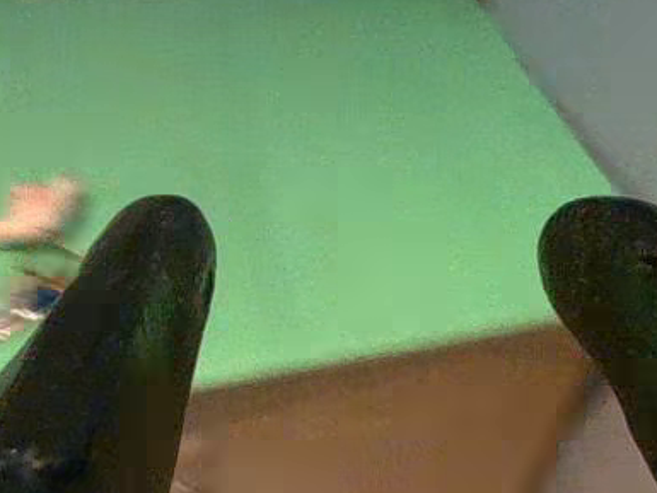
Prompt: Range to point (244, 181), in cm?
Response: 40.3 cm

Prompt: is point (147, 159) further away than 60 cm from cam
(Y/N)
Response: N

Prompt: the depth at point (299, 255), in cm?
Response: 36.3 cm

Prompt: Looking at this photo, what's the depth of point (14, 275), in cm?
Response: 35.7 cm

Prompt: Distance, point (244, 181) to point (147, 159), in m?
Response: 0.065 m

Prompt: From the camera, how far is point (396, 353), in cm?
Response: 33.3 cm

